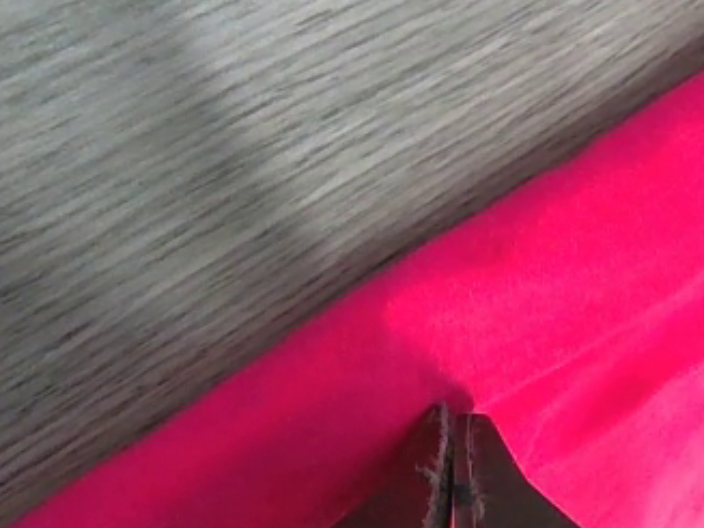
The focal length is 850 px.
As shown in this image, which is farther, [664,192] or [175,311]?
[664,192]

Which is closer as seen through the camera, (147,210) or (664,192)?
(147,210)

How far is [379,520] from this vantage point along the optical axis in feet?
0.292

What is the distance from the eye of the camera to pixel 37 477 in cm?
11.1

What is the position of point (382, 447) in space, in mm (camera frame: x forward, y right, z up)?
(130, 5, -28)

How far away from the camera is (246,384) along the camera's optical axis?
11.9 centimetres

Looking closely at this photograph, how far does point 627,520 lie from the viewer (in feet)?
0.647

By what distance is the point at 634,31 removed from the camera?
0.467ft

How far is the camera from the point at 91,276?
0.104 metres

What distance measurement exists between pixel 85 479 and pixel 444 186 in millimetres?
65

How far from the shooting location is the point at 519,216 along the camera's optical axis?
134 mm

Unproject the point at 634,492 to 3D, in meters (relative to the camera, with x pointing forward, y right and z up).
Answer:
(0.193, 0.068, -0.055)

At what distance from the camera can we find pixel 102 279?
10.5 centimetres

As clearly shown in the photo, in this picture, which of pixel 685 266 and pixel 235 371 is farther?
pixel 685 266

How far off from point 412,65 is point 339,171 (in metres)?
0.018

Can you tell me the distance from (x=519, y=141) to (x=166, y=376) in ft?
0.216

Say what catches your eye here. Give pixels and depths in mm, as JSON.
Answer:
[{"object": "cloth", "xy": [690, 264], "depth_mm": 146}]

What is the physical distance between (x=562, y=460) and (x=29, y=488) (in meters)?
0.101
